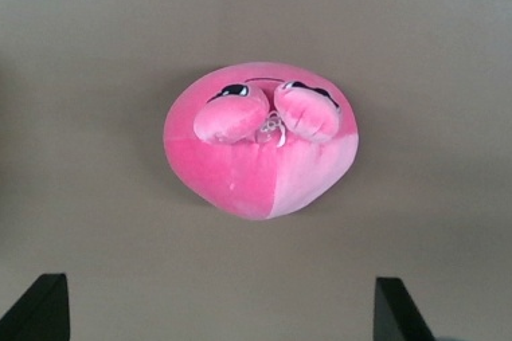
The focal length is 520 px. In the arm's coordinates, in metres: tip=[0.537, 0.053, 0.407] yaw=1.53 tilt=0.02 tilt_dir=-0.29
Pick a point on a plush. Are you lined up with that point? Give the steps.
Plush: pixel (262, 136)
Spot straight below the gripper: (245, 140)
Offset right in the image ~ 0.013 m
Offset up in the image ~ -0.001 m
Image right, in the arm's axes = (cos(yaw), sin(yaw)) = (cos(1.53), sin(1.53)) = (0.041, 0.999)
Image up, in the arm's axes = (-sin(yaw), cos(yaw)) = (-0.999, 0.041)
Move = offset right * image right + offset up * image up = 0.013 * (0.041, 0.999) + (-0.001) * (-0.999, 0.041) = (0.002, 0.013) m
New position = tip + move = (0.537, 0.053) + (0.002, 0.013) = (0.539, 0.066) m
Distance to move = sqrt(0.002**2 + 0.013**2) = 0.013 m
Lined up (within 0.02 m)? 0.013 < 0.02, so yes
